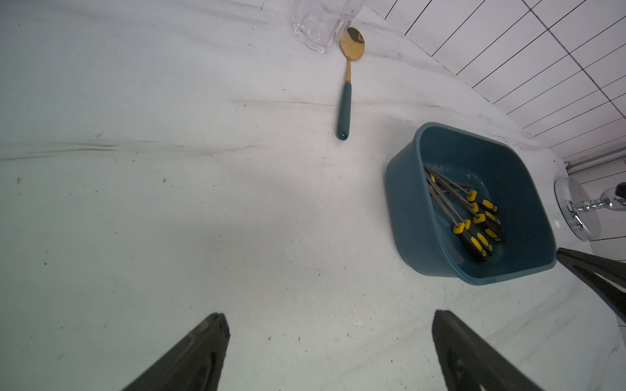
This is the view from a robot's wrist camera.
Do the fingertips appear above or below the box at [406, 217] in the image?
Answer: The fingertips appear below the box at [406, 217] in the image.
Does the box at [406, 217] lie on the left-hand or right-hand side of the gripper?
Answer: For the box at [406, 217], it's right.
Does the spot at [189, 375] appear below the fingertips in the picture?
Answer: Yes.
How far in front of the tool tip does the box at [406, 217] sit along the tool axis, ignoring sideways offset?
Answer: The box at [406, 217]: 5 in.
